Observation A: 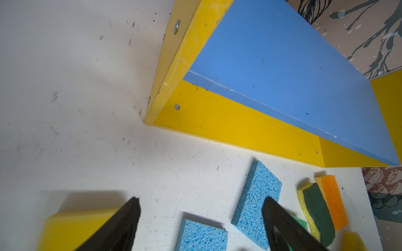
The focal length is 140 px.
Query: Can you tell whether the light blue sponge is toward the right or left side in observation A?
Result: right
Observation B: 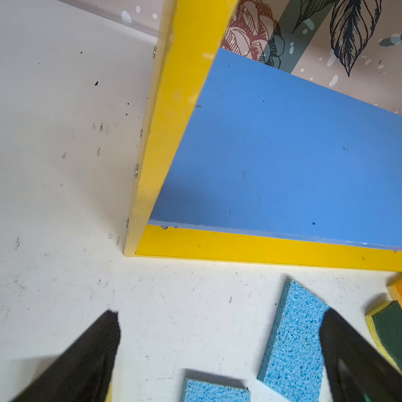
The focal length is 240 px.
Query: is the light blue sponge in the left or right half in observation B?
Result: right
